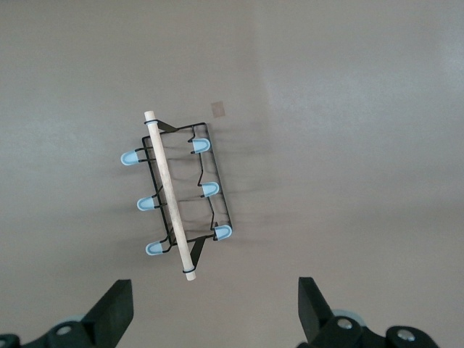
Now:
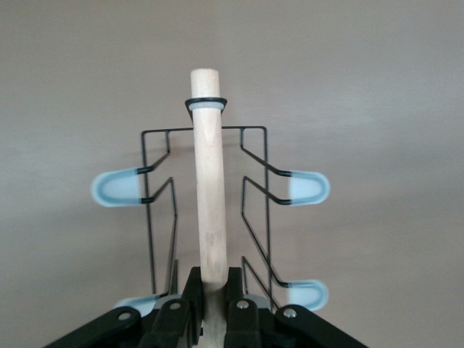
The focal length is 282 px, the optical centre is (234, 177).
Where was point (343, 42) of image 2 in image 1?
[350, 37]
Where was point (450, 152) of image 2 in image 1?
[426, 122]
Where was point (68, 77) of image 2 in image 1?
[149, 55]
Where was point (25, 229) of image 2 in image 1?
[112, 164]
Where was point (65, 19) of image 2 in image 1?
[149, 13]
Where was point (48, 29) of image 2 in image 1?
[137, 20]
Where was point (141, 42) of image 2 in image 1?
[202, 31]
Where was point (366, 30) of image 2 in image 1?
[368, 29]
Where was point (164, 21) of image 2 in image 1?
[220, 16]
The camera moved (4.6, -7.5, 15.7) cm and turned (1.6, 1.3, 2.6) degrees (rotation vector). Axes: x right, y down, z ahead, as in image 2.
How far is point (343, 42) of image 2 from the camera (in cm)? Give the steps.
Match in image 1: (350, 37)
Lens distortion: small
Without the rotation = (350, 37) rotated by (-1.6, -1.3, -2.6) degrees = (335, 43)
Parallax in x = 335 − 343 = -8 px, too small to triangulate
Estimated depth ≈ 40.8 cm
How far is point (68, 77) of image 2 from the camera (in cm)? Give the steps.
Match in image 1: (149, 55)
Lens distortion: small
Without the rotation = (149, 55) rotated by (-1.6, -1.3, -2.6) degrees = (138, 67)
Parallax in x = 138 − 68 = 70 px
Pixels from centre = 138 − 234 = -96 px
Depth = (focal length × move right − pixels from centre × move ahead) ÷ parallax = (282 × 4.6 − (-96) × 15.7) ÷ 70 = (1297.2 − (-1507.2)) ÷ 70 = 2804.4 ÷ 70 = 40.1 cm
